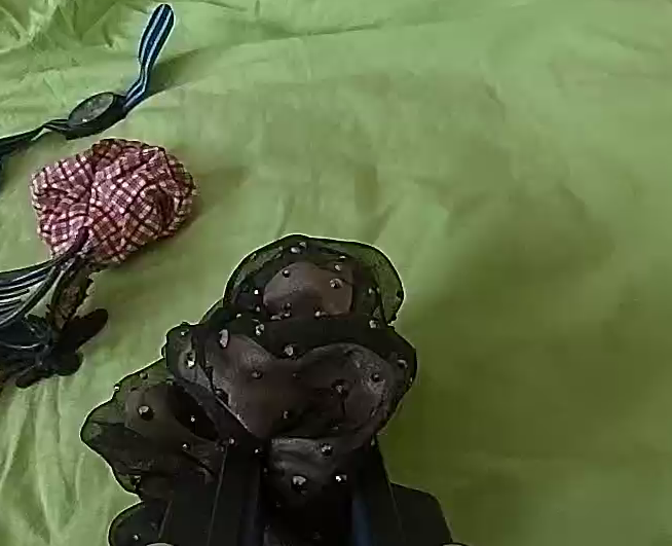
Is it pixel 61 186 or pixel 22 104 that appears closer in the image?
pixel 61 186

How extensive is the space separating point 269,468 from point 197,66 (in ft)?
1.126

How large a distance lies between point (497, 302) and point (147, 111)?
273mm

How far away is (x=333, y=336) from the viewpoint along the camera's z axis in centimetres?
10.6

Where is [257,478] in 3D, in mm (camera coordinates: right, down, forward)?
(-12, 33, 97)

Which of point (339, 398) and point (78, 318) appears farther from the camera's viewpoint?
point (78, 318)

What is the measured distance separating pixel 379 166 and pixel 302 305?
0.146 meters

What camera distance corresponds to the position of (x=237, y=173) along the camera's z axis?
11.41 inches

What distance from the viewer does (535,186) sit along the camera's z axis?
0.225 m

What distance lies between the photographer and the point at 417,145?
264mm

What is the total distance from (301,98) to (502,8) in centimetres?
11.5

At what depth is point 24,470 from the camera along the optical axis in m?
0.211

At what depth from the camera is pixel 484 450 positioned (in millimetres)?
163

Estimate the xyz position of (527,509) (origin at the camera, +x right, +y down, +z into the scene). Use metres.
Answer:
(0.050, 0.060, 0.149)

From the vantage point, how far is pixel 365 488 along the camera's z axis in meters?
0.099

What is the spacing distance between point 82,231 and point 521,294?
7.31 inches

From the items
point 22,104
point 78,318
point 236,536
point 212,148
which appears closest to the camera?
point 236,536

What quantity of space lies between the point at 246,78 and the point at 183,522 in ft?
1.019

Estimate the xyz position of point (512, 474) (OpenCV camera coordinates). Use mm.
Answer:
(47, 53, 156)

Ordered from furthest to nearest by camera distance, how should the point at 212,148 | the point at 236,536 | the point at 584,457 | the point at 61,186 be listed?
the point at 212,148 → the point at 61,186 → the point at 584,457 → the point at 236,536

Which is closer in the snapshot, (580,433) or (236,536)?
(236,536)

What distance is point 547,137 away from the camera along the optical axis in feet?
0.792

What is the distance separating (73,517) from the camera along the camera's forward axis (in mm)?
190
